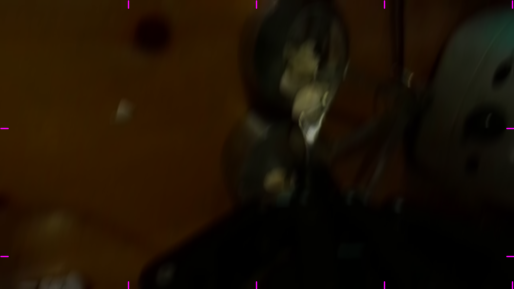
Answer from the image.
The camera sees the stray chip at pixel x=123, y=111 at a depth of 16.7 centimetres.
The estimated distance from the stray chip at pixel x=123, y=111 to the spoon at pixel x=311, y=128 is 10.7 centimetres.
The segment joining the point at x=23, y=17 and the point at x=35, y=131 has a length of 5.5 centimetres.
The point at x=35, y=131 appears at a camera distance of 15.2 centimetres.
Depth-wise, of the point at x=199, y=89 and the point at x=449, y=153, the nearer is the point at x=199, y=89.
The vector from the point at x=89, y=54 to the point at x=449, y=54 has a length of 25.5 centimetres.
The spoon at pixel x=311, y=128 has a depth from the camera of 16.7 centimetres.
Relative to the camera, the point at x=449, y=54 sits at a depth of 23.6 centimetres.
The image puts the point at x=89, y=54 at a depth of 14.8 centimetres.
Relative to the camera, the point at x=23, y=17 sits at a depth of 13.2 centimetres.
